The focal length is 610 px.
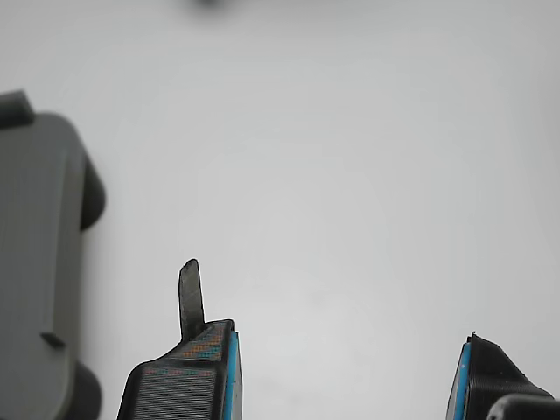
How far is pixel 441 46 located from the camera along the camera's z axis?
0.386m

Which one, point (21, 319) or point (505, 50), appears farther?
point (505, 50)

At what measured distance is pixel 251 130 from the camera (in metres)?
0.354

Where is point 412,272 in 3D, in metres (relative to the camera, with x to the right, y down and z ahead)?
(0.065, 0.026, 0.314)

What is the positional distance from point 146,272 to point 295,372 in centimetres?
9.5

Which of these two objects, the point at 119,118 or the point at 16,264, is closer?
the point at 16,264

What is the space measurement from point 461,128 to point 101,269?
228mm

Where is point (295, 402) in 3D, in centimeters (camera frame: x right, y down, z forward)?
(0.3, 8.7, 28.4)

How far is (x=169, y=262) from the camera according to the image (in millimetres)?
317

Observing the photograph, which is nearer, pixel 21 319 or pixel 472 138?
pixel 21 319

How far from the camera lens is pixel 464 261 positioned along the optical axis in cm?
31.6

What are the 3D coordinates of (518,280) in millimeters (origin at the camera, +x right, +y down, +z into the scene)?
(126, 31, 310)

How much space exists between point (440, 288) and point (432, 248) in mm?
23

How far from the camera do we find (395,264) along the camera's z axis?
31.6 cm

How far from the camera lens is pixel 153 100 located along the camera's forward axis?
0.365 metres

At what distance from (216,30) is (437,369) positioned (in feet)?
0.858

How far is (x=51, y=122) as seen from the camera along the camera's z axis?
295 millimetres

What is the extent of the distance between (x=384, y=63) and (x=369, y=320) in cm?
17.2

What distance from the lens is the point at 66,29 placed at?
0.399 meters

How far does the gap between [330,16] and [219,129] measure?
0.121m

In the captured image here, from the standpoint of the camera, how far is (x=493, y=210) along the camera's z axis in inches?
12.99
